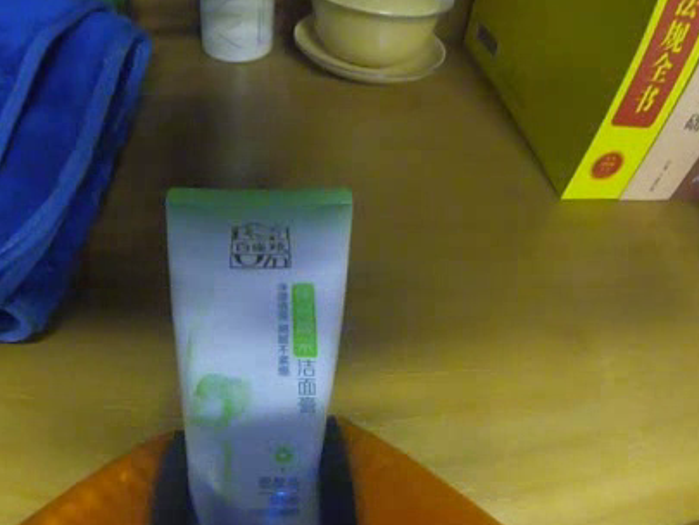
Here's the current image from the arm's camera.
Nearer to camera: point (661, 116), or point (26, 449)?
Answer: Between point (661, 116) and point (26, 449), the one closer to the camera is point (26, 449).
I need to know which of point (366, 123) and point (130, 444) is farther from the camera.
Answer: Between point (366, 123) and point (130, 444), the more distant from the lens is point (366, 123).
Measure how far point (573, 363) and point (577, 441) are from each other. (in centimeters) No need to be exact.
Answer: Measured point to point, point (573, 363) and point (577, 441) are 4cm apart.
